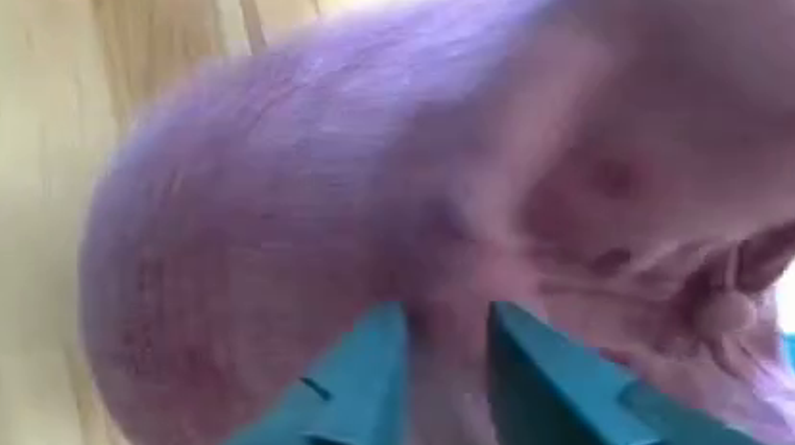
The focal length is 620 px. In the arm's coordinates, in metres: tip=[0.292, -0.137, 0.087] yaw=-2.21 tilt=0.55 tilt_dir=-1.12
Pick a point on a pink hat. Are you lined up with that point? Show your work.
Pink hat: at (500, 177)
Going straight down, the gripper lands at: (453, 324)
Error right in the image ≈ 0.003 m
Error up in the image ≈ 0.025 m
Image right, in the arm's axes = (cos(yaw), sin(yaw)) = (cos(-2.21), sin(-2.21)) = (-0.597, -0.803)
Image up, in the arm's axes = (-sin(yaw), cos(yaw)) = (0.803, -0.597)
Move = error right × image right + error up × image up = 0.003 × (-0.597, -0.803) + 0.025 × (0.803, -0.597) = (0.018, -0.017) m
Target = tip + move = (0.292, -0.137) + (0.018, -0.017) = (0.310, -0.154) m
Length of the move = √(0.018² + (-0.017)²) = 0.025 m
Lined up (within 0.02 m)? 0.025 ≥ 0.02, so no
